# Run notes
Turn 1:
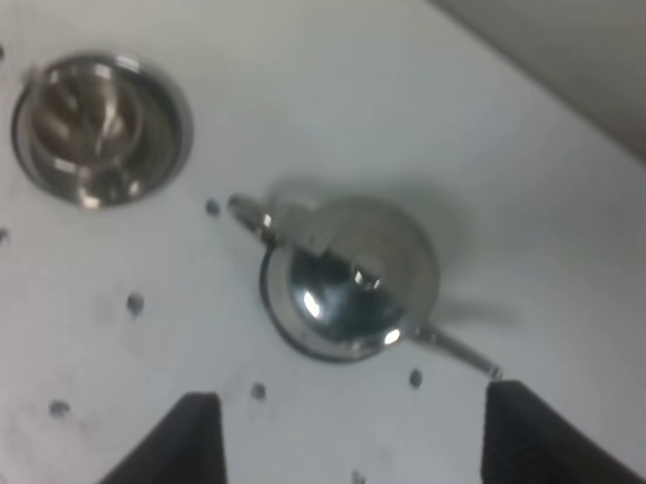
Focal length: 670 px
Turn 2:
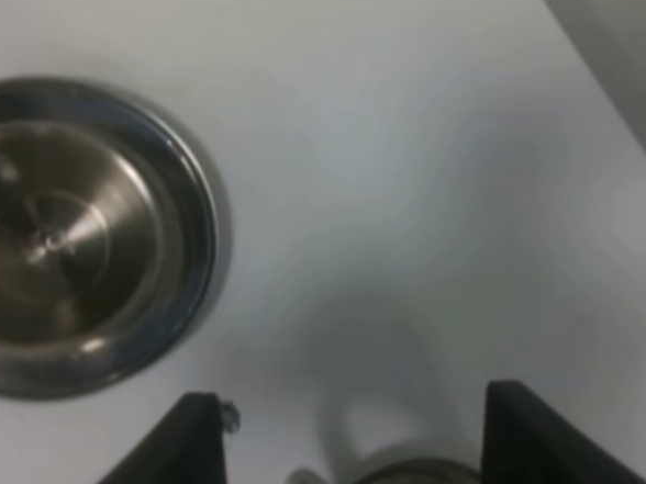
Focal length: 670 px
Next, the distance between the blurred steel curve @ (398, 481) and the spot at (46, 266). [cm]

Around 13.4 cm.

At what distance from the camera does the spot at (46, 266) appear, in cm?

The camera is 19.7 cm from the spot at (46, 266).

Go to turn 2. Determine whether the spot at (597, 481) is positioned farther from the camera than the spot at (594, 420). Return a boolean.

False

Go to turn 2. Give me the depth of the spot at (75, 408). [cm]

That's 20.0 cm.

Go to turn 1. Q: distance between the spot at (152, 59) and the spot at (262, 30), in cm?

That's roughly 6.9 cm.

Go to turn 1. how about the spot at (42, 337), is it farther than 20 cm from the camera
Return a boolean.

True

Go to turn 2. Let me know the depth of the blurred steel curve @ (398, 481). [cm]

22.9 cm or so.

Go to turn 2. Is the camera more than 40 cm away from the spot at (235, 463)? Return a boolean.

False

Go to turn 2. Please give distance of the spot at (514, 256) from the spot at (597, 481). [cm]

Around 17.6 cm, point to point.

